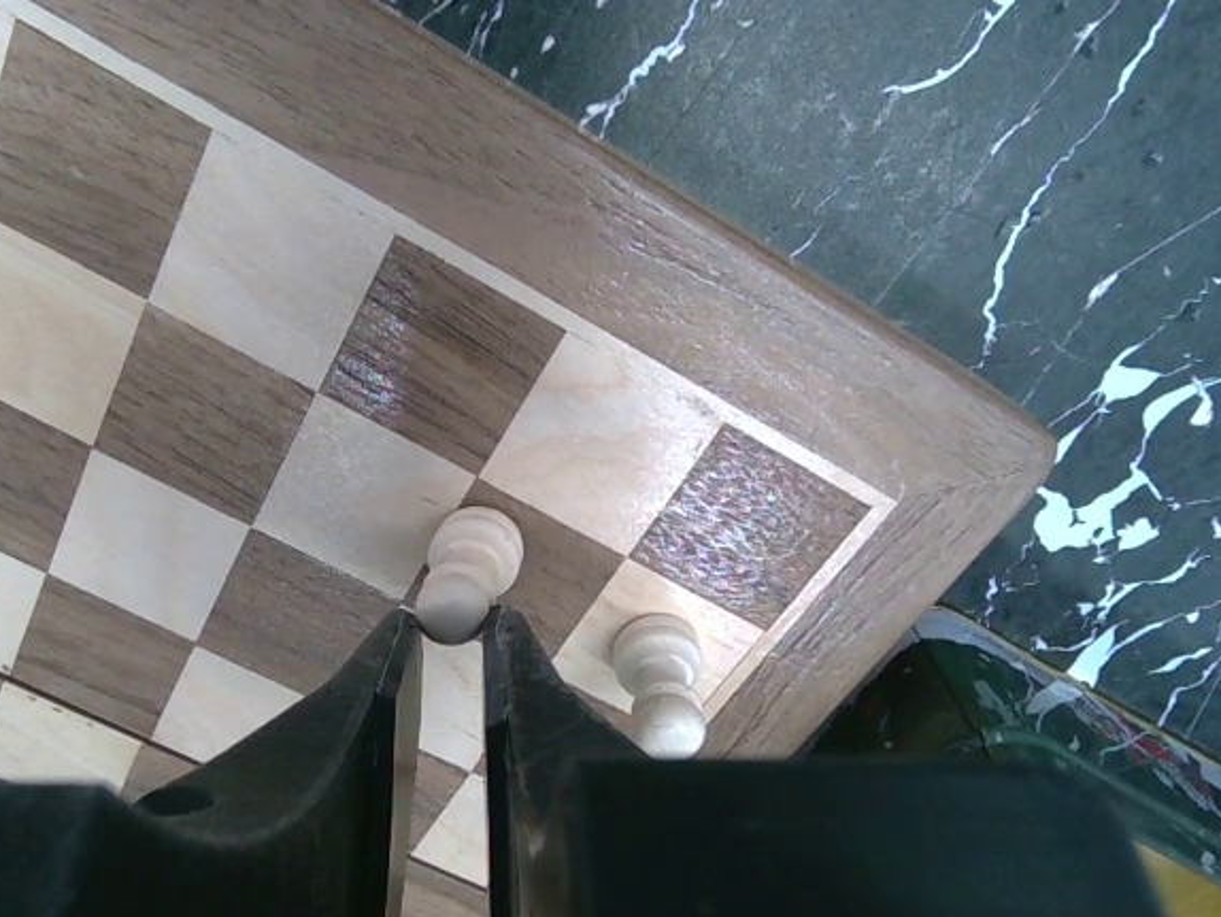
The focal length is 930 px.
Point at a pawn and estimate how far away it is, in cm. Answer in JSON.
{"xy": [473, 554], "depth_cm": 15.4}
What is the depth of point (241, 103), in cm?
13.4
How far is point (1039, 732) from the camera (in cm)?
16.0
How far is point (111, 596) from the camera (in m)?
0.176
